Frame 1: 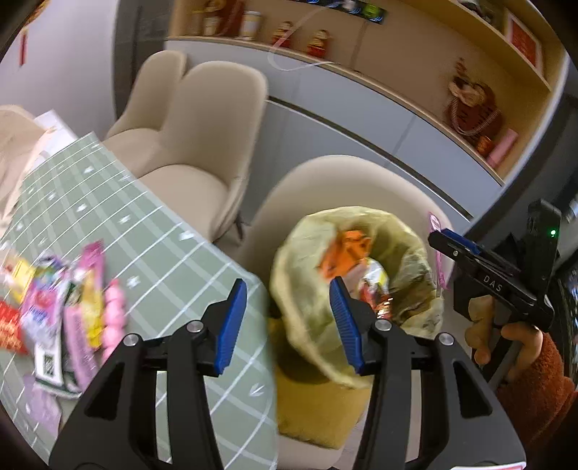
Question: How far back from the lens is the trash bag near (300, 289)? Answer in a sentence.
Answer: The distance between the lens and the trash bag near (300, 289) is 0.223 m.

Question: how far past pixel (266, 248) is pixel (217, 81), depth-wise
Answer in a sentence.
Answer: Seen from the camera, pixel (217, 81) lies further off than pixel (266, 248) by about 0.273 m.

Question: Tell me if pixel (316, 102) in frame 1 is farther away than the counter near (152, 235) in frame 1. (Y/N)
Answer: Y

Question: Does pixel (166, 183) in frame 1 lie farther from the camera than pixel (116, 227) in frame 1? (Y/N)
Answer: Y

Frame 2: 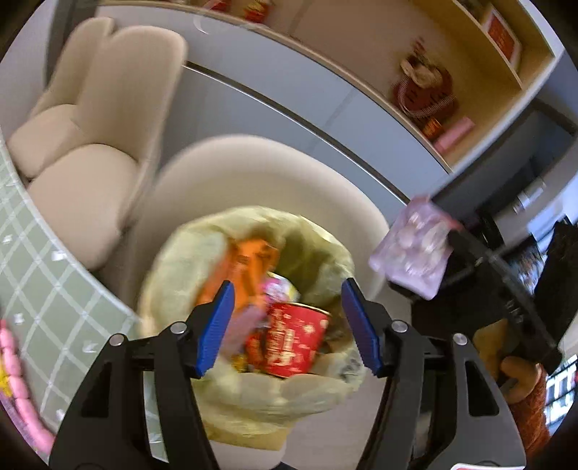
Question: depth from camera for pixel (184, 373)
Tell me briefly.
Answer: In camera coordinates, pixel (184, 373) has a depth of 0.052 m.

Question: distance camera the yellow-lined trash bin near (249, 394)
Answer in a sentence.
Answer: The camera sees the yellow-lined trash bin near (249, 394) at a depth of 0.131 m.

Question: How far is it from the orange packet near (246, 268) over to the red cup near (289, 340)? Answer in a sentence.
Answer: The actual distance between the orange packet near (246, 268) and the red cup near (289, 340) is close to 0.090 m.

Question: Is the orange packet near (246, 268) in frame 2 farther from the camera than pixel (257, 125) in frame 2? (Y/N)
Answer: N

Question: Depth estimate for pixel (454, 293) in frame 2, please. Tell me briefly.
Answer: Pixel (454, 293) in frame 2 is at a depth of 1.367 m.

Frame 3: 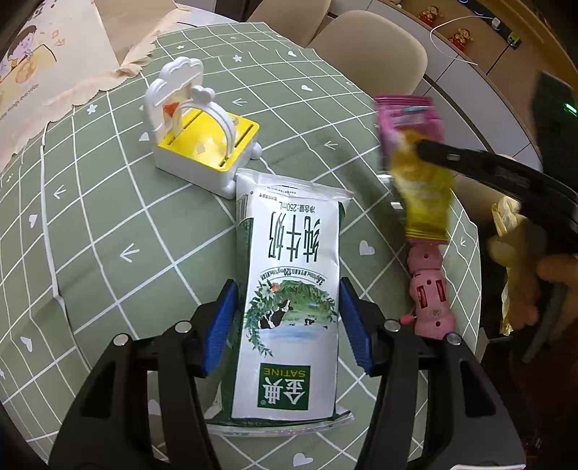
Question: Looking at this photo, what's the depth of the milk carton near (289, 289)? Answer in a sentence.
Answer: The range from the camera to the milk carton near (289, 289) is 0.111 m.

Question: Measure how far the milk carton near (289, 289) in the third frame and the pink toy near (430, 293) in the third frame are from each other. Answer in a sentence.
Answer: The 3D distance between the milk carton near (289, 289) in the third frame and the pink toy near (430, 293) in the third frame comes to 0.119 m.

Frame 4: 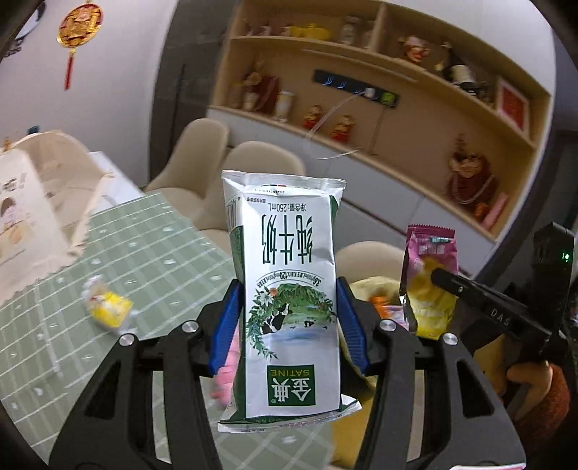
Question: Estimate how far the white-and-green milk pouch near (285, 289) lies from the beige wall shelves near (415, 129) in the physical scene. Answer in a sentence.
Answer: The real-world distance between the beige wall shelves near (415, 129) and the white-and-green milk pouch near (285, 289) is approximately 1.160 m.

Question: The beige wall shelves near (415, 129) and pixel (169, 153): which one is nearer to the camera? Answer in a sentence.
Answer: Of the beige wall shelves near (415, 129) and pixel (169, 153), the lower depth value goes to the beige wall shelves near (415, 129).

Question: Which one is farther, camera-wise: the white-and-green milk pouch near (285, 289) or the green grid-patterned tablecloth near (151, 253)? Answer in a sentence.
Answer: Of the white-and-green milk pouch near (285, 289) and the green grid-patterned tablecloth near (151, 253), the more remote from the camera is the green grid-patterned tablecloth.

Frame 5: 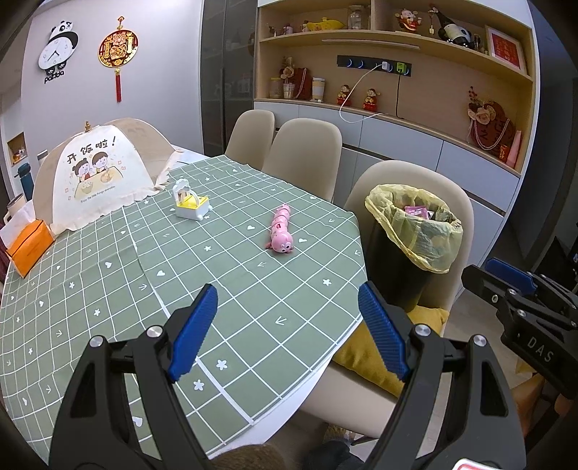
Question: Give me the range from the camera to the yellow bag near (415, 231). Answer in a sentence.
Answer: The z-distance from the camera to the yellow bag near (415, 231) is 0.373 m.

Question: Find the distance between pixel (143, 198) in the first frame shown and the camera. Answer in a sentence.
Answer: Pixel (143, 198) in the first frame shown lies at roughly 0.302 m from the camera.

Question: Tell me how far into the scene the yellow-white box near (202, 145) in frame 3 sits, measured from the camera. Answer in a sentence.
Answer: The distance between the lens and the yellow-white box near (202, 145) in frame 3 is 0.131 m.

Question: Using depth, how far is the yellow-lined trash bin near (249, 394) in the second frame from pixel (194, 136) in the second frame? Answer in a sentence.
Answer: The segment joining the yellow-lined trash bin near (249, 394) in the second frame and pixel (194, 136) in the second frame has a length of 0.846 m.

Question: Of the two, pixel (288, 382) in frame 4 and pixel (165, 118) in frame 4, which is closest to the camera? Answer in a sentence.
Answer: Comparing pixel (288, 382) in frame 4 with pixel (165, 118) in frame 4, the nearer to the camera is pixel (288, 382) in frame 4.

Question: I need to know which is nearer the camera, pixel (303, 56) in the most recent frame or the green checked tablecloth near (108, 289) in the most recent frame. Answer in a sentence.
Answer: Out of pixel (303, 56) in the most recent frame and the green checked tablecloth near (108, 289) in the most recent frame, closest to the camera is the green checked tablecloth near (108, 289) in the most recent frame.

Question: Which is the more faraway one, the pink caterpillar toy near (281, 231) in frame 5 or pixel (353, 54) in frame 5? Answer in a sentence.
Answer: Given the pink caterpillar toy near (281, 231) in frame 5 and pixel (353, 54) in frame 5, the farther one from the lens is pixel (353, 54) in frame 5.

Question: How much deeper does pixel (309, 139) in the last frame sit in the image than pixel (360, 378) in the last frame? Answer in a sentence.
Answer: The range offset of pixel (309, 139) in the last frame beyond pixel (360, 378) in the last frame is 0.587 m.

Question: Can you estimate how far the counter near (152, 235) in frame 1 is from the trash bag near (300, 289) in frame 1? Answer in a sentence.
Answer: The counter near (152, 235) in frame 1 lies at a distance from the trash bag near (300, 289) in frame 1 of about 0.214 m.

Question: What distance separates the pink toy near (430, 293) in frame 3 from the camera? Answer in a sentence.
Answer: From the lens, the pink toy near (430, 293) in frame 3 is about 0.145 m away.

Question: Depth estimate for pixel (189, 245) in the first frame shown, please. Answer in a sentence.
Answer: Pixel (189, 245) in the first frame shown lies at roughly 0.279 m from the camera.

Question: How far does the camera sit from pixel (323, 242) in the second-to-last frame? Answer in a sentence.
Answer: In camera coordinates, pixel (323, 242) in the second-to-last frame has a depth of 0.120 m.

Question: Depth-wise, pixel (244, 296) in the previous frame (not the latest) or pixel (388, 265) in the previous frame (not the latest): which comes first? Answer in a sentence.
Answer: From the camera's viewpoint, the closer of pixel (244, 296) in the previous frame (not the latest) and pixel (388, 265) in the previous frame (not the latest) is pixel (244, 296) in the previous frame (not the latest).

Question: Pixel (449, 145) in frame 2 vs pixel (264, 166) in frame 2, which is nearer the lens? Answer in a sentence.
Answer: Measured from the camera, the closer of pixel (449, 145) in frame 2 and pixel (264, 166) in frame 2 is pixel (264, 166) in frame 2.

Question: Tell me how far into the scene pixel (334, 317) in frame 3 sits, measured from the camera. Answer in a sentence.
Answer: The distance from the camera to pixel (334, 317) in frame 3 is 0.107 m.

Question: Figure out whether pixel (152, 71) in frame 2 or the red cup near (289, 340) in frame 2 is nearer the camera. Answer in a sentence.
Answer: Of the two, the red cup near (289, 340) in frame 2 and pixel (152, 71) in frame 2, the one nearest the camera is the red cup near (289, 340) in frame 2.

